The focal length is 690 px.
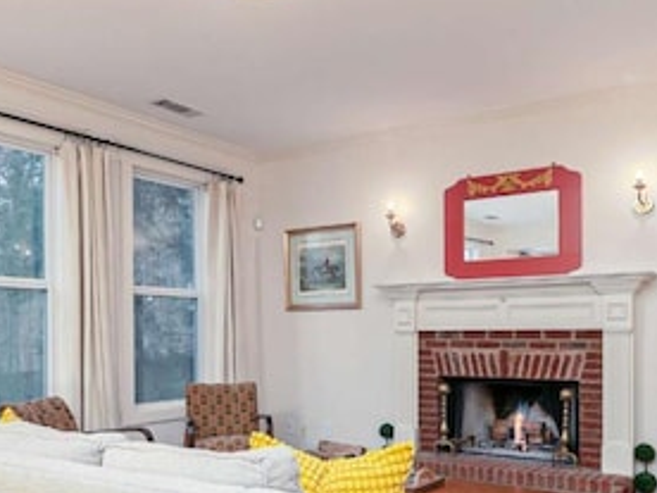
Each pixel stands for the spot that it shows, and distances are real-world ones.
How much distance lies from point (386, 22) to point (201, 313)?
302cm

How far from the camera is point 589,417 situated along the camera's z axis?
4.31 meters

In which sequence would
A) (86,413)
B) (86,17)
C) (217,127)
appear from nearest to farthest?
(86,17)
(86,413)
(217,127)

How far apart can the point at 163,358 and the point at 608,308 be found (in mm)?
3322

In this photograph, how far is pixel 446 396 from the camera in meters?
4.98

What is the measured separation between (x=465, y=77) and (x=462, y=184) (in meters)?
0.97

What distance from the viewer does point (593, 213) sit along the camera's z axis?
4.55 metres

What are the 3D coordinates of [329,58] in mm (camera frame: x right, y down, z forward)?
(21, -1052, 4086)

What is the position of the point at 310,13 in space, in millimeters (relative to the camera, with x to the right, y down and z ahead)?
(-75, -1118, 3524)

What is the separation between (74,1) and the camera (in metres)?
3.50

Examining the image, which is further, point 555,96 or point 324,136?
point 324,136

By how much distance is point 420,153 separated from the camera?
211 inches

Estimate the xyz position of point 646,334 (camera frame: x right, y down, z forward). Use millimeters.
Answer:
(2055, 574, 4266)

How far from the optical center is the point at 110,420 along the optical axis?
467 centimetres

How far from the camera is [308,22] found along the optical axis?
3630mm

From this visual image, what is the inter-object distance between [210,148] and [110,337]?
1858 mm

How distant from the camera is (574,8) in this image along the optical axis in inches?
135

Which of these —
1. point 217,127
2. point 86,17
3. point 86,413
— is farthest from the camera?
point 217,127

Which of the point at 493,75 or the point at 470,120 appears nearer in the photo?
the point at 493,75

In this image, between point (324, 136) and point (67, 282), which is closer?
point (67, 282)

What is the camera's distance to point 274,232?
618 cm

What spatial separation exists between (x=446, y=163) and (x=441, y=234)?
0.54 m

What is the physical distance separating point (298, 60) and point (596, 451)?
305cm
